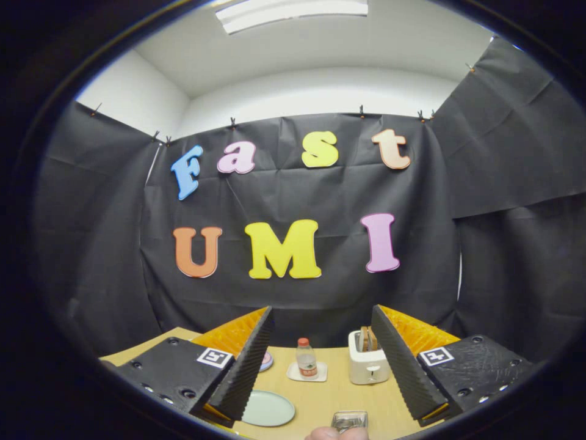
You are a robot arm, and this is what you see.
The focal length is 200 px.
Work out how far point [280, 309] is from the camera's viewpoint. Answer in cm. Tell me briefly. Point [280, 309] appears at a camera distance of 79.8 cm.
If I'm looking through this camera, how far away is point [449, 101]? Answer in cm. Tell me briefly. From where the picture was taken, point [449, 101] is about 53.7 cm away.
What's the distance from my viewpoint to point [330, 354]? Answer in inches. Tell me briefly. Point [330, 354] lies at roughly 23.5 in from the camera.
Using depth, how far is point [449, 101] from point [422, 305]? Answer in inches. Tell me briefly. Measured point to point, point [449, 101] and point [422, 305] are 45.5 in apart.
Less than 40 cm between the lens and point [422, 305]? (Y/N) N.
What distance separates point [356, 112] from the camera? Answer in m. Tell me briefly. The camera sees point [356, 112] at a depth of 0.943 m.
